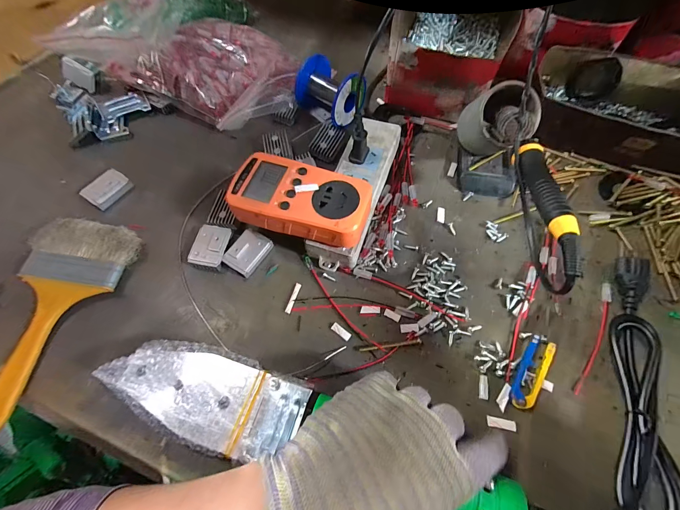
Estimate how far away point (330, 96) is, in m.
0.368
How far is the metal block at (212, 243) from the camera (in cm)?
31.9
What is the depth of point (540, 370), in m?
0.257
